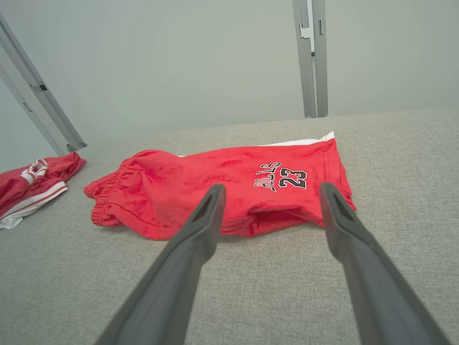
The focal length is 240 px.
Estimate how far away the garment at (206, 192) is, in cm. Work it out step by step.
Physical span ≈ 29.9 cm
Endpoints: (96, 203), (346, 179)
Span in pixels = sqrt((346 - 96)^2 + (203 - 179)^2) = 251 px
Distance = focal length * physical span / span in pixels = 240 * 29.9 / 251 = 28.6 cm
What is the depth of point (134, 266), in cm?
24.1
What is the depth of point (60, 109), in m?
0.937
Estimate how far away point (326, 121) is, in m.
0.443
